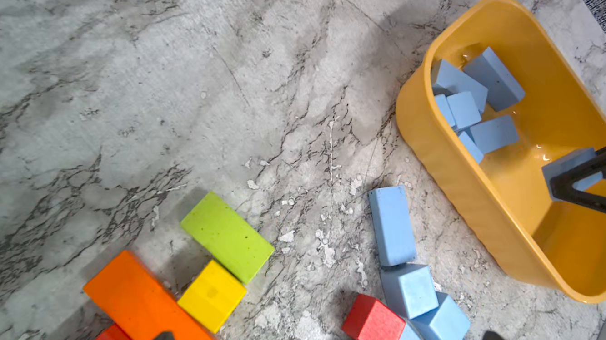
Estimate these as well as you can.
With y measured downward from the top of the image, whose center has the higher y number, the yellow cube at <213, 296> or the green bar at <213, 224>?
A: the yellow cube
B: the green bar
A
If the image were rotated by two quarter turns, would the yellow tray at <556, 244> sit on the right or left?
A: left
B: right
A
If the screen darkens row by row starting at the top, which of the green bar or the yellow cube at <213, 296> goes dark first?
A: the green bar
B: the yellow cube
A
